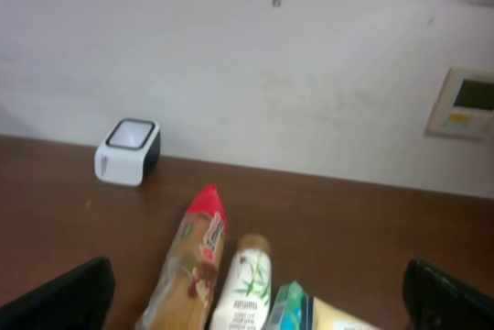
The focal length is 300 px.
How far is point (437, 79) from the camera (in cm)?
56.9
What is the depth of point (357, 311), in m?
0.36
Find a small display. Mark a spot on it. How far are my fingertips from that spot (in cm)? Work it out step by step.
Where the fingertips would meet: pixel (256, 273), depth ≈ 9.5 cm
Small display: pixel (475, 101), depth ≈ 57.8 cm
Ahead = object depth − fingertip depth = 57.8 − 9.5 = 48.3 cm
Right of the fingertips ≈ 42.9 cm
Down from the fingertips ≈ -15.8 cm
Straight-line distance = √(ahead² + right² + down²) = √(48.3² + 42.9² + (-15.8)²) = 66.5 cm
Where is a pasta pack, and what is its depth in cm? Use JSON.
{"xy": [191, 261], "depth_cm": 32.1}
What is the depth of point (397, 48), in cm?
55.0
